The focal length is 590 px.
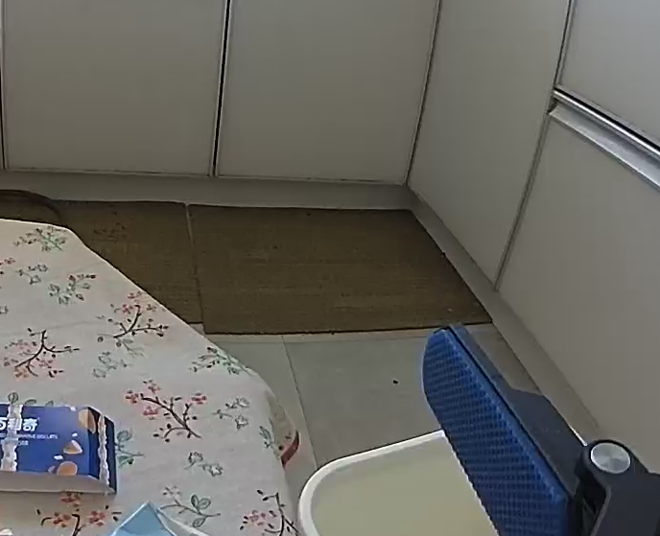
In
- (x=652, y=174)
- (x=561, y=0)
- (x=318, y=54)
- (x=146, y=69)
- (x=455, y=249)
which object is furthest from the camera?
(x=455, y=249)

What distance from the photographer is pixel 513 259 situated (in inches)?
34.37

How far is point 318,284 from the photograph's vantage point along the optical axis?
1009 mm

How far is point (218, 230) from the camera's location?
109.2 centimetres

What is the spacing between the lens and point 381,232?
120.0cm

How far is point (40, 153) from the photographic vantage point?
0.98 m

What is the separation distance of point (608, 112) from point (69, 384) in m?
0.65

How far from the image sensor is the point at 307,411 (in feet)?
2.49

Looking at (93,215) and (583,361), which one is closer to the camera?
(583,361)

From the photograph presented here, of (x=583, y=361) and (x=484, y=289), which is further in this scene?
(x=484, y=289)

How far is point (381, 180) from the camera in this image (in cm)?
120.5

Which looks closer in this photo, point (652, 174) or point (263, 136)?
point (652, 174)

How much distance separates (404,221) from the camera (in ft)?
4.11

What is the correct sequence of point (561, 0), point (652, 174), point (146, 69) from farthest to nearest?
point (146, 69) > point (561, 0) > point (652, 174)

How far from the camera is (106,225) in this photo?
1033mm

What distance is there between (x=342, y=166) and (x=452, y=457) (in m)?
0.83

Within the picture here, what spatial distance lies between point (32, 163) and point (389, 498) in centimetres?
90.3

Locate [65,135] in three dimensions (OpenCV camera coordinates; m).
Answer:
(-0.474, -0.235, 0.973)

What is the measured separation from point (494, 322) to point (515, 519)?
94.2 centimetres

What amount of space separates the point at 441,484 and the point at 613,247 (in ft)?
1.29

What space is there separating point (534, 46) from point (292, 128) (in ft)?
1.60

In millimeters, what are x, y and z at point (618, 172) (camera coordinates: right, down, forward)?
(353, -98, 648)

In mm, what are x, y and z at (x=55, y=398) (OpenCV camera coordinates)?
(-176, 92, 357)
